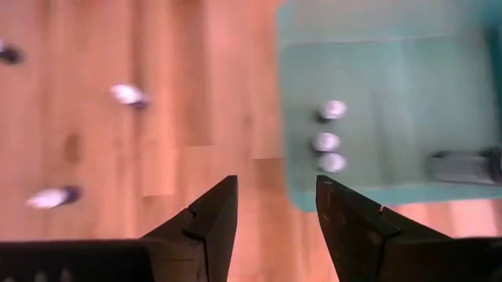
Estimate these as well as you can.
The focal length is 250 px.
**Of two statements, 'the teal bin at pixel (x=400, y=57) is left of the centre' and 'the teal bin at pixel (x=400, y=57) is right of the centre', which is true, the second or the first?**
The second

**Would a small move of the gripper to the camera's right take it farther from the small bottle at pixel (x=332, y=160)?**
No

